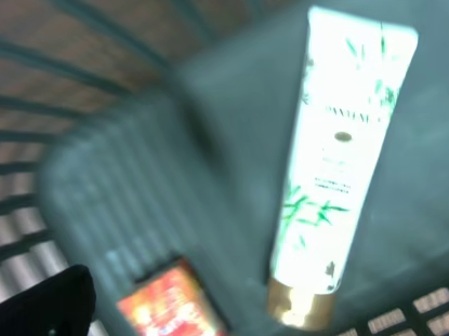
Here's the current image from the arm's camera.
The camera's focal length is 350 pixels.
Report the distance the orange packet at pixel (168, 311) lies ahead of the fingertips along the gripper's heading. (Unit: centimeters) Reply in plain English.
=> Close to 10.9 centimetres.
How should I move — left/right, up/down — so the gripper aims at the orange packet at pixel (168, 311) in centimeters? Reply in plain English.
=> The move is 7.4 centimetres to the left and 13.7 centimetres down.
